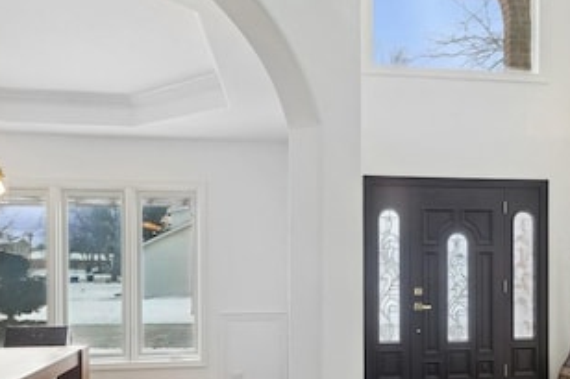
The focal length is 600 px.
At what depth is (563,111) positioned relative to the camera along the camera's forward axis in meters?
5.37

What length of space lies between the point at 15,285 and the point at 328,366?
14.5 ft

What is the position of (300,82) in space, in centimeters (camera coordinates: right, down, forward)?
(7, -36, 215)

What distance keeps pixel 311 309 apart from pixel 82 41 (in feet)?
9.36

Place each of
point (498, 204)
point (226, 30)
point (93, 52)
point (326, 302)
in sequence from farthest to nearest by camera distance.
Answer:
point (498, 204), point (93, 52), point (226, 30), point (326, 302)

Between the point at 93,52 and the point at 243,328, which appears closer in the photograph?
the point at 93,52

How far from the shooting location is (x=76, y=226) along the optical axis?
582cm

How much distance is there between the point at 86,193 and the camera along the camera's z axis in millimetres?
5851

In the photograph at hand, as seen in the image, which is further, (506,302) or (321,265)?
(506,302)

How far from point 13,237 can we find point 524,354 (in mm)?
4740

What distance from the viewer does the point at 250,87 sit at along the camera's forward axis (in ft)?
13.6

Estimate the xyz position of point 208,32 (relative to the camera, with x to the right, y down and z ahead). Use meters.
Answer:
(-0.37, -0.79, 3.31)

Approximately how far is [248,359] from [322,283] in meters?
3.66

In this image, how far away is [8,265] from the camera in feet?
18.8

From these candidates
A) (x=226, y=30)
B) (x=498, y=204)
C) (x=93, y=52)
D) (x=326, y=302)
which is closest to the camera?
(x=326, y=302)

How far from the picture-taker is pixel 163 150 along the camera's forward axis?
5.84m

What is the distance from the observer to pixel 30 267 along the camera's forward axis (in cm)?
575

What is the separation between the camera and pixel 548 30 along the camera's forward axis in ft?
18.1

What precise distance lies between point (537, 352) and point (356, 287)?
366 centimetres

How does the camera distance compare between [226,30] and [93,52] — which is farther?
[93,52]

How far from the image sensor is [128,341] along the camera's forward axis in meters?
5.65

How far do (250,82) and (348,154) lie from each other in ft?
6.19

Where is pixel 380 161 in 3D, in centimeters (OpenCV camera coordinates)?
(86, -23, 531)
